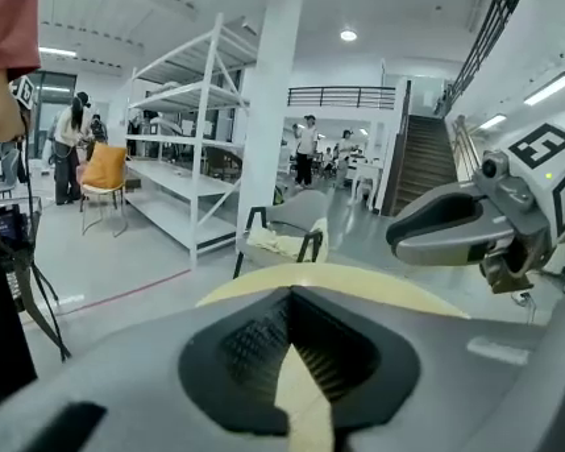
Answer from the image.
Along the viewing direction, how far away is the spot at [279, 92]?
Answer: Roughly 147.3 centimetres
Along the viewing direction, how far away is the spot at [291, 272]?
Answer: Roughly 49.1 centimetres
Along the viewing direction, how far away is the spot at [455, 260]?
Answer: Roughly 12.6 centimetres
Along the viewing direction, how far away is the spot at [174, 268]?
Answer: Roughly 153.6 centimetres
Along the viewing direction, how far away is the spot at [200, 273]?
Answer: Roughly 155.2 centimetres
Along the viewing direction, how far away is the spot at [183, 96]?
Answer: Roughly 145.2 centimetres
